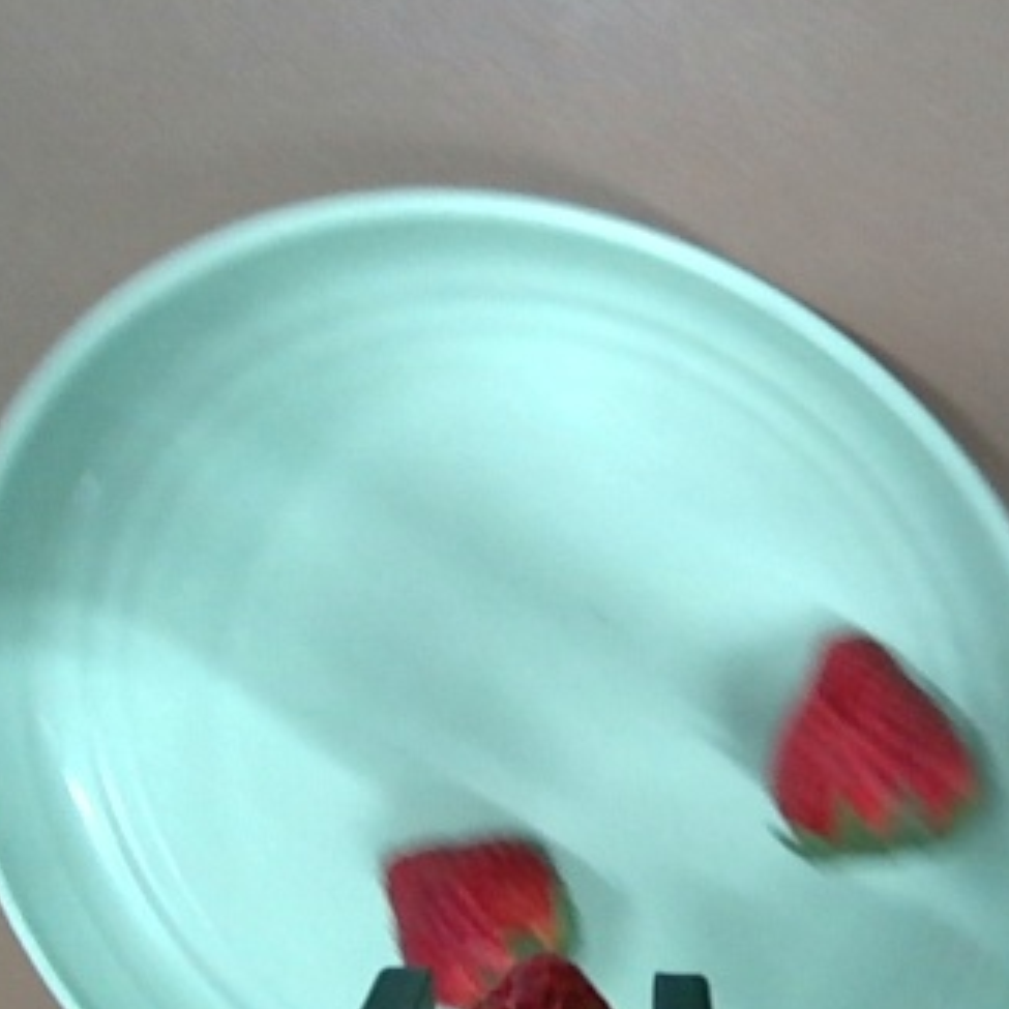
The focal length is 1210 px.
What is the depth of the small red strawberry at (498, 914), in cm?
22.1
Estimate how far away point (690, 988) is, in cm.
15.5
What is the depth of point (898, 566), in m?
0.192
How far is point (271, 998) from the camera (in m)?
0.246
